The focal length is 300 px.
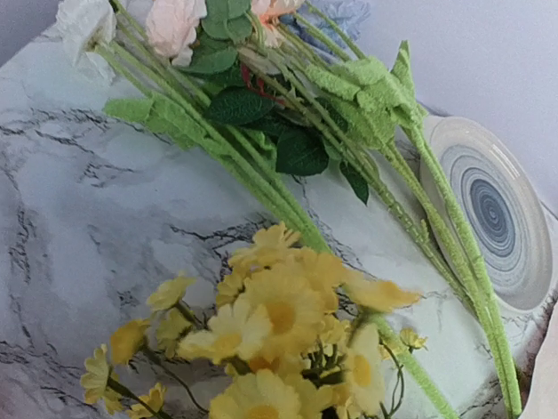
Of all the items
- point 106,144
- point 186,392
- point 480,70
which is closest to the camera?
point 186,392

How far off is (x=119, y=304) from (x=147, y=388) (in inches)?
1.61

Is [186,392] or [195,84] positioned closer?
[186,392]

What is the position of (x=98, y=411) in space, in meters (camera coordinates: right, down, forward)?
(-0.082, 0.090, 0.097)

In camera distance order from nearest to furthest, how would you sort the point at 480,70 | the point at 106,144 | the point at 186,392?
the point at 186,392 → the point at 106,144 → the point at 480,70

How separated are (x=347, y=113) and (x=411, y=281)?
0.370 ft

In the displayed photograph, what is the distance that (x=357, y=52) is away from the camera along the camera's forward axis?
212 mm

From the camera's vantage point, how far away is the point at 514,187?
25.3 centimetres

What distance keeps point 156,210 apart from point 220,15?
12.1 cm

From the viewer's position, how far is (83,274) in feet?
0.400

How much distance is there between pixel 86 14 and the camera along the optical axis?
14.1 cm

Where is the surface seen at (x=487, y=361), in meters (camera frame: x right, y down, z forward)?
(0.156, 0.113, 0.167)

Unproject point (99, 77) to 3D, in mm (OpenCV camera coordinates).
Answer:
(-125, -93, 171)

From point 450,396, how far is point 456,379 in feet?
0.041

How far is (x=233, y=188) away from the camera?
0.543 ft

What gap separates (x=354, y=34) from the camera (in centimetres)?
25.3

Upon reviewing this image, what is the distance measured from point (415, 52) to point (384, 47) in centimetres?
3.3

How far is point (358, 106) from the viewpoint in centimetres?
17.2

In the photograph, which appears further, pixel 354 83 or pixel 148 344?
pixel 354 83

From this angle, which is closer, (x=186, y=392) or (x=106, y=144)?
(x=186, y=392)

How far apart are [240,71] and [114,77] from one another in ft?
0.300

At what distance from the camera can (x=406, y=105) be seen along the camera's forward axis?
0.157 meters

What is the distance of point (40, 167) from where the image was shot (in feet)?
0.440
